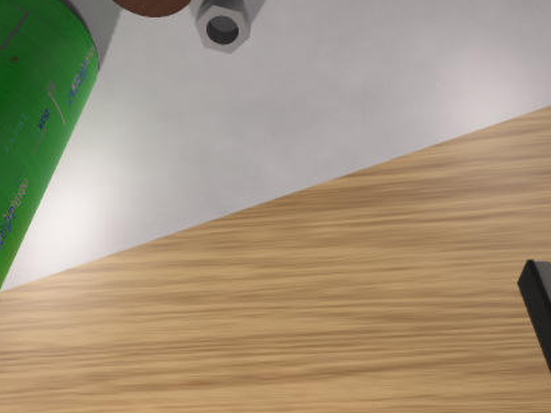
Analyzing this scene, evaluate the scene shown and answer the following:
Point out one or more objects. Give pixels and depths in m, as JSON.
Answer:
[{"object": "nut", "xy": [220, 36], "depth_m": 0.226}]

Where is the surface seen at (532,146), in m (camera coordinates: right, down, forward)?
(0.125, -0.029, 0.271)

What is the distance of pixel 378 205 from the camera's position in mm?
305

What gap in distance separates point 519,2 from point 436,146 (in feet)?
0.258

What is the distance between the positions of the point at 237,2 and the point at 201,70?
38mm

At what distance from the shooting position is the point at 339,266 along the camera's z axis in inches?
13.59

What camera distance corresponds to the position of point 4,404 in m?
0.504

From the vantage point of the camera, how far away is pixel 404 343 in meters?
0.409

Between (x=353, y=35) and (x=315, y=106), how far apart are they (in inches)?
1.55

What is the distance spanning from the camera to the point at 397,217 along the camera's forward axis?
0.312 m

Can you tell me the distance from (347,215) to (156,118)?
117mm

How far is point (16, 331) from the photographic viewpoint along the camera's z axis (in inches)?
16.28

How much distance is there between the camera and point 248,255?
34.0cm

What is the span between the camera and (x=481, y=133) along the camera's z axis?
266mm

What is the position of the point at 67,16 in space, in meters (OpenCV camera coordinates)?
(-0.081, -0.074, 0.215)
